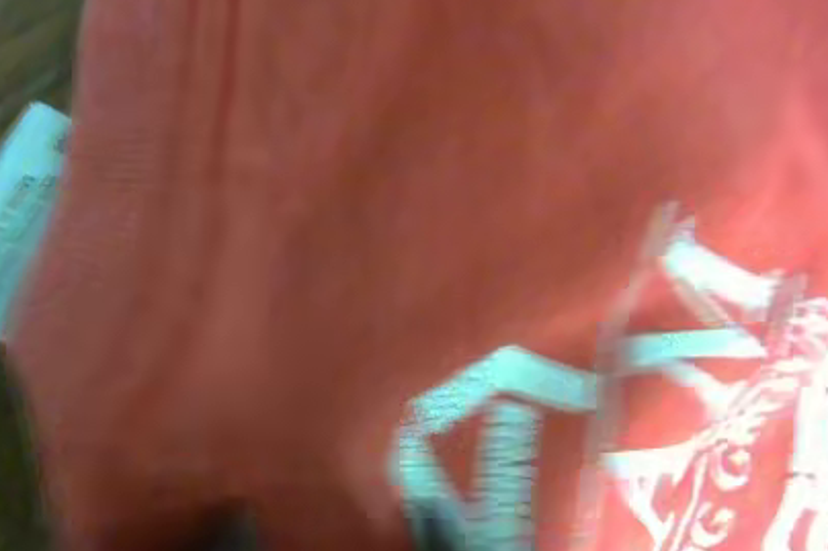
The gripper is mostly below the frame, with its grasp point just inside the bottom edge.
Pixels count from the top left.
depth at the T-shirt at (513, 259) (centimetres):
11
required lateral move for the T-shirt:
right
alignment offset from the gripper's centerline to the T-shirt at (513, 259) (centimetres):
right: 3, then up: 3
